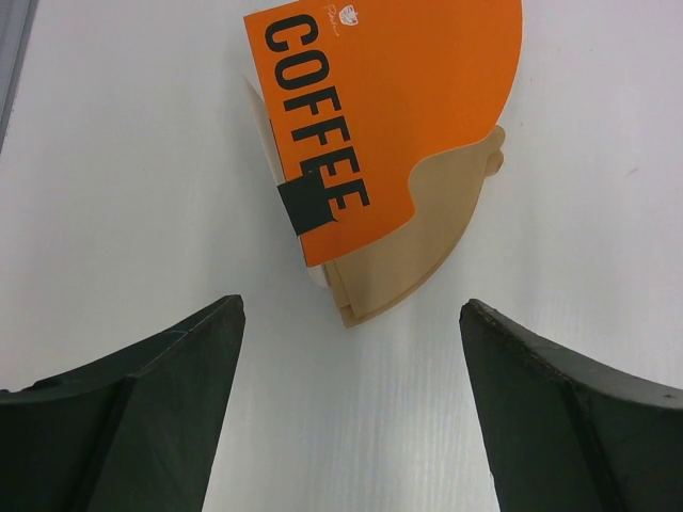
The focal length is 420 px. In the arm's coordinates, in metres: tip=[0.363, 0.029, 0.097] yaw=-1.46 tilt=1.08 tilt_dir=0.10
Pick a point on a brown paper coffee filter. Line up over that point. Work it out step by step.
Brown paper coffee filter: at (374, 277)
Going straight down, the gripper lands at: (348, 321)
Gap right in the image ≈ 0.012 m
Gap up in the image ≈ 0.021 m
Image right, in the arm's axes = (cos(yaw), sin(yaw)) = (cos(-1.46), sin(-1.46)) = (0.111, -0.994)
Image up, in the arm's axes = (-sin(yaw), cos(yaw)) = (0.994, 0.111)
Move = gap right × image right + gap up × image up = 0.012 × (0.111, -0.994) + 0.021 × (0.994, 0.111) = (0.022, -0.010) m
Target = tip + move = (0.363, 0.029) + (0.022, -0.010) = (0.385, 0.019) m
Length of the move = √(0.022² + (-0.010)²) = 0.024 m
Lined up before moving (within 0.02 m)? 0.024 ≥ 0.02, so no
